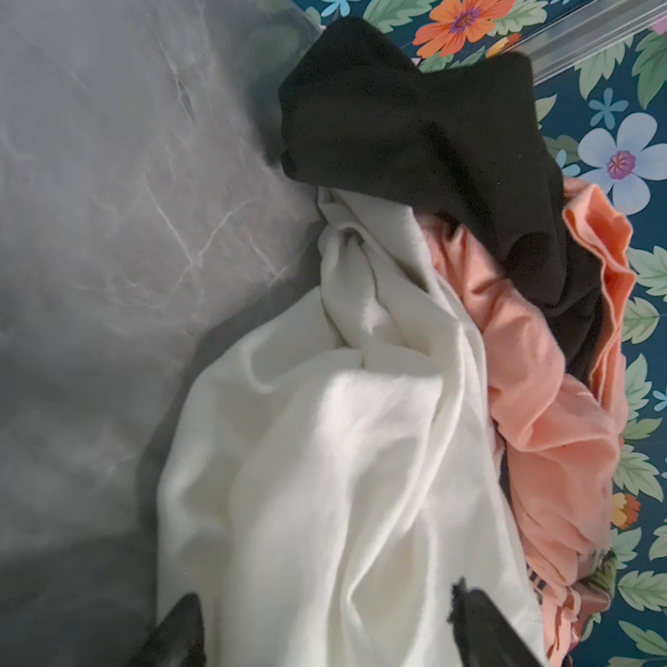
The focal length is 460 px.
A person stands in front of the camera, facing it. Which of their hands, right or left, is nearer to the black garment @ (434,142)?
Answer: left
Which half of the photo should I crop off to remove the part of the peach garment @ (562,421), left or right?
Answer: right
